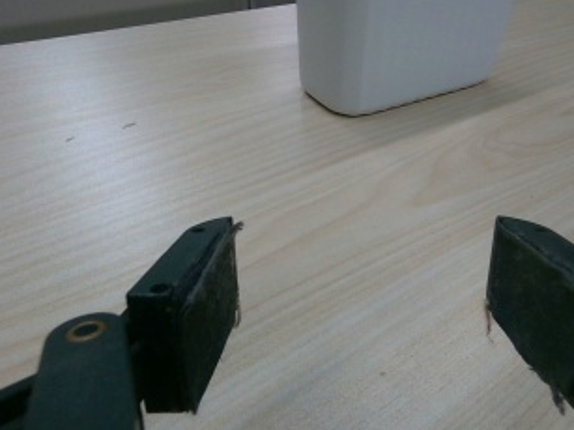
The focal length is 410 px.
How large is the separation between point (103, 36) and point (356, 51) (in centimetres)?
27.0

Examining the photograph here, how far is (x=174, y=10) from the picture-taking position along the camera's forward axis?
1.490 m

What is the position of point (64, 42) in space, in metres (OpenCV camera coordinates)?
(-0.193, -0.151, 0.375)

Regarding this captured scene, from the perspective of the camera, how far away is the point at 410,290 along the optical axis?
15.2cm

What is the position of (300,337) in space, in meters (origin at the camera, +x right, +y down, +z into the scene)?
(0.005, 0.042, 0.139)

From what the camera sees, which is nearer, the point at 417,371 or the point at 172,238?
the point at 417,371

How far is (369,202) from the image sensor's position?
0.636 feet

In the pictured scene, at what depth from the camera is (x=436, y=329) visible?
139mm

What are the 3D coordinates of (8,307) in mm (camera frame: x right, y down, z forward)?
(-98, 33, 154)

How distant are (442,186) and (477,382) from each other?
0.107 m

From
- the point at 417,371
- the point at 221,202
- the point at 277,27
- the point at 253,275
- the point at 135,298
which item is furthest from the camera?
the point at 277,27

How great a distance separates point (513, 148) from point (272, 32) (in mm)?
264

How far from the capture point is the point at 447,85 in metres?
0.273

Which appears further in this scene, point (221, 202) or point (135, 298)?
point (221, 202)

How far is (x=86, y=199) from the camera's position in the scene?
201mm

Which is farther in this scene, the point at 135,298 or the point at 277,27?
the point at 277,27

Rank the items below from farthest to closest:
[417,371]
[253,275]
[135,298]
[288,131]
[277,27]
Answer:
[277,27] > [288,131] > [253,275] > [417,371] > [135,298]

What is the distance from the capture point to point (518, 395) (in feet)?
0.392

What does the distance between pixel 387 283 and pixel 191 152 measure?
13.4 cm

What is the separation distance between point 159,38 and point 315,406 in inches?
14.40

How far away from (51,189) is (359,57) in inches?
6.86

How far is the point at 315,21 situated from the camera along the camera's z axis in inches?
9.47

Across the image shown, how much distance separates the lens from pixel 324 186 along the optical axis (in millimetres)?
205
